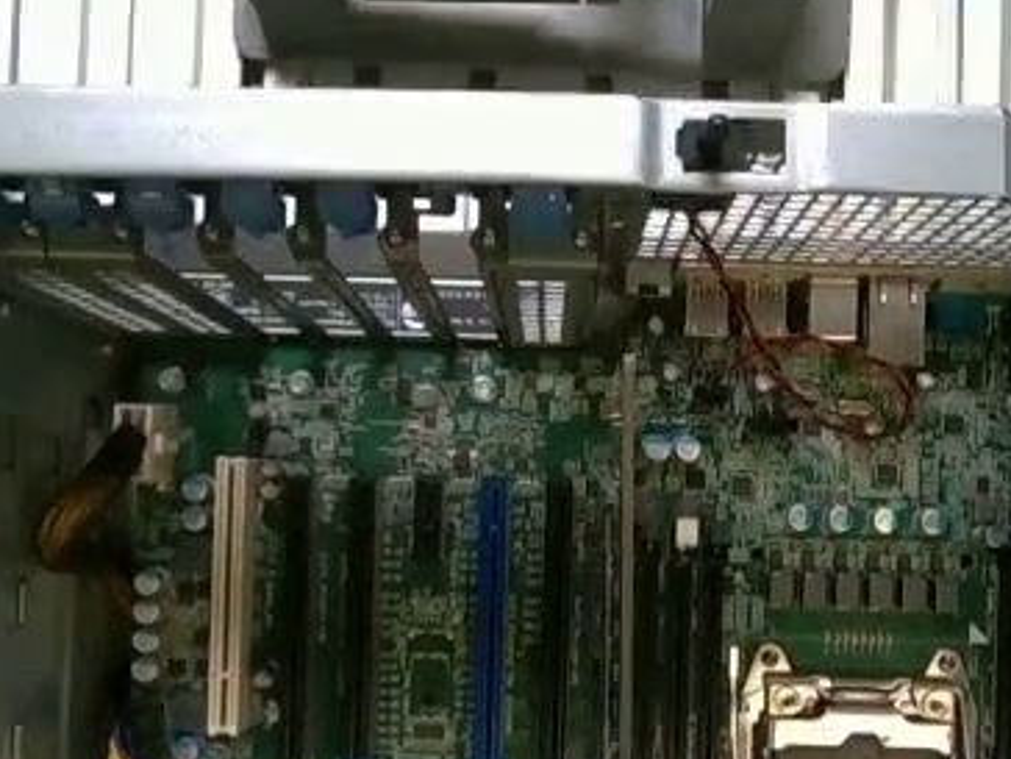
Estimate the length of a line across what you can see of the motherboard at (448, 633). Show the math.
True size ≈ 27.5 cm
Opposite edges: (127, 649), (999, 607)
Size in pixels = √((999 − 127)² + (649 − 607)²) = 873 px
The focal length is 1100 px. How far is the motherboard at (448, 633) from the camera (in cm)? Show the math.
Depth = focal length × true size ÷ size in pixels = 1100 × 27.5 ÷ 873 = 34.7 cm
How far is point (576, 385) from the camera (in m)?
0.349
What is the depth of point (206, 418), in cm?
35.0
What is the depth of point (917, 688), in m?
0.342
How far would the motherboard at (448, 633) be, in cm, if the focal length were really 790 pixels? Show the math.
Depth = focal length × true size ÷ size in pixels = 790 × 27.5 ÷ 873 = 24.9 cm
